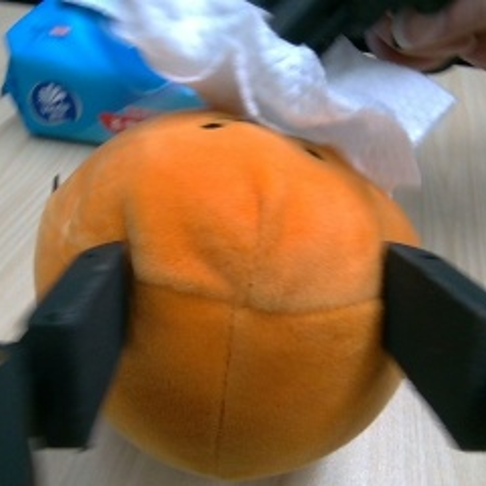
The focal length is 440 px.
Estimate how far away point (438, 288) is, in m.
0.077
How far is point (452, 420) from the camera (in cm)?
7.3
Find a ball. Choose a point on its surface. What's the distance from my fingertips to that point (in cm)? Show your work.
Where the fingertips would meet: at (252, 272), depth ≈ 11.4 cm
Ball: at (241, 304), depth ≈ 8.5 cm
Forward = object depth - fingertip depth = 8.5 - 11.4 = -2.9 cm
Right of the fingertips ≈ -0.4 cm
Down from the fingertips ≈ 0.4 cm
Straight-line distance = √(forward² + right² + down²) = √((-2.9)² + (-0.4)² + 0.4²) = 3.0 cm
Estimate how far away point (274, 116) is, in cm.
11.1
